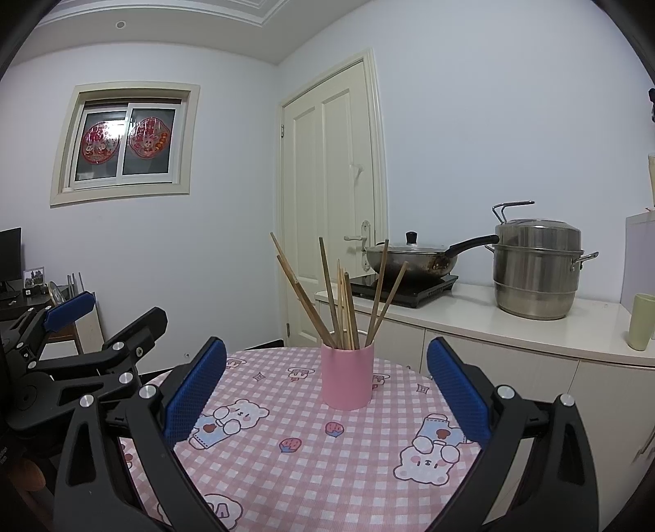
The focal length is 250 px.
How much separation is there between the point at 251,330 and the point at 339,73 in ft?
6.227

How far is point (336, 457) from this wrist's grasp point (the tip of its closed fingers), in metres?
0.226

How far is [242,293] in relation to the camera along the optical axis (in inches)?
69.09

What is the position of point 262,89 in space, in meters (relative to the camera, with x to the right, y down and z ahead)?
(-0.517, -1.459, 1.661)

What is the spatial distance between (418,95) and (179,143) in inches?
59.98

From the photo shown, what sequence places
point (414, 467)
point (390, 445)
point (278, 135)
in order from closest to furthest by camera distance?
point (414, 467)
point (390, 445)
point (278, 135)

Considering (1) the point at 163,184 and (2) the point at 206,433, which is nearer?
(2) the point at 206,433

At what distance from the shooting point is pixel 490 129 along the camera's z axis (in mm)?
724

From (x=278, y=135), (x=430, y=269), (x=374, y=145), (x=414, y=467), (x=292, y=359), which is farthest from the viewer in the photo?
(x=278, y=135)

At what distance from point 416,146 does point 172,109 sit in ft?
5.417

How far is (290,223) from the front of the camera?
1.758 meters

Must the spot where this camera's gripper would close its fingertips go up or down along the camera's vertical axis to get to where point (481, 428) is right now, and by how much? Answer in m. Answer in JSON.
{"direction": "down", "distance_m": 0.017}

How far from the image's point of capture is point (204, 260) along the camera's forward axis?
5.105 feet

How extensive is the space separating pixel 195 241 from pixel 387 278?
4.230 ft

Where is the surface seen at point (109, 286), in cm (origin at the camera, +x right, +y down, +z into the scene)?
(-133.3, 11.5, 113.7)

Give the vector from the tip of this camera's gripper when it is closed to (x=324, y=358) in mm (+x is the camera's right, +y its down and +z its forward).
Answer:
(-2, 94, 220)

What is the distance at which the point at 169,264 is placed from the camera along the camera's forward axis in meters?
1.403

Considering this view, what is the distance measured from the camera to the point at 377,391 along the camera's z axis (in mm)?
386

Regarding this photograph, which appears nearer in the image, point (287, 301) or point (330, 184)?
point (330, 184)

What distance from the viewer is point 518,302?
0.484 meters

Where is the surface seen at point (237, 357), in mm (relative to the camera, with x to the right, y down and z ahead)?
(-196, 200, 515)

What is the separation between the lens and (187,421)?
68 millimetres

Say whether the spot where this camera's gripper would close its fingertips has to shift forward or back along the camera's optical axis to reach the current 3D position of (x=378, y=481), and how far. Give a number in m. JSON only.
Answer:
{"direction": "forward", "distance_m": 0.070}

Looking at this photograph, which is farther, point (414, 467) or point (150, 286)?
point (150, 286)

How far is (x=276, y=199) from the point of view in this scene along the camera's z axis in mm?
1838

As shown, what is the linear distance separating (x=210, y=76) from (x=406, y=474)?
226.1cm

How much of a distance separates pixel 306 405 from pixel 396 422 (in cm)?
14.1
